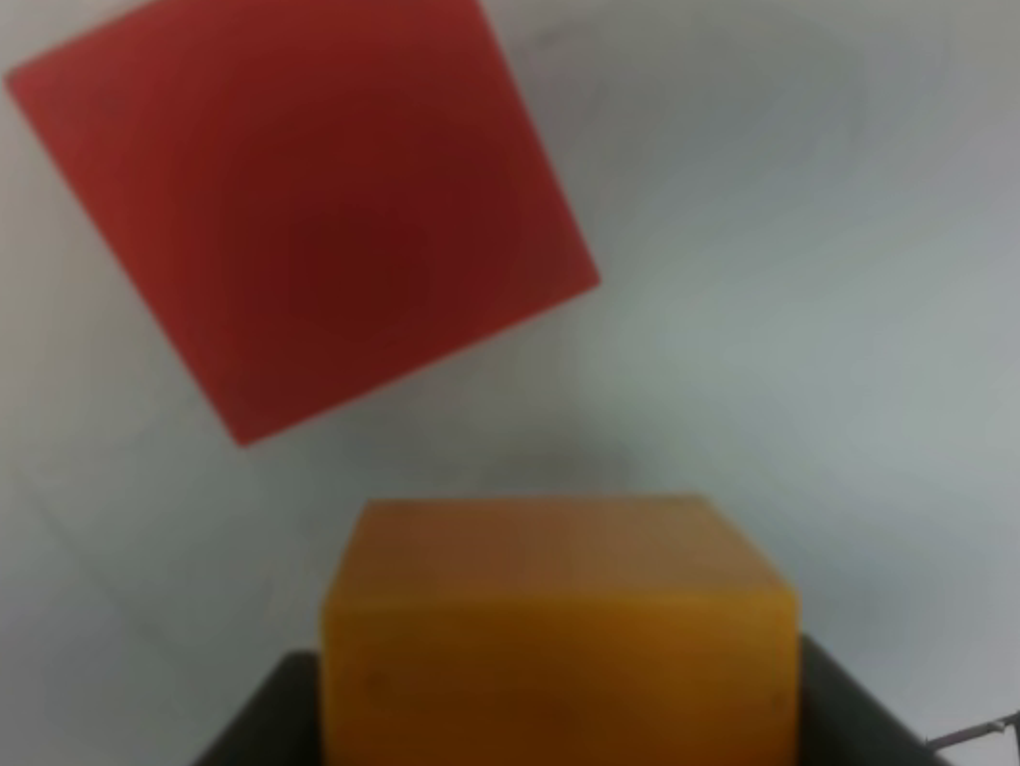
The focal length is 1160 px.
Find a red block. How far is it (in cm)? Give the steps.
Pixel: (293, 206)
Edges: (118, 259), (511, 77)
Size in pixels = sqrt((511 - 118)^2 + (259 - 77)^2) = 433 px
Physical size: about 4.0 cm
Depth = focal length * physical size / size in pixels = 1160 * 4.0 / 433 = 10.7 cm
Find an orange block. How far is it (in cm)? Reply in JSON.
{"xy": [557, 668], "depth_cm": 10.1}
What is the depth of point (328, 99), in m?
0.104
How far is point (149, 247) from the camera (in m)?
0.107
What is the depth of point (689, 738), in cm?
10.2
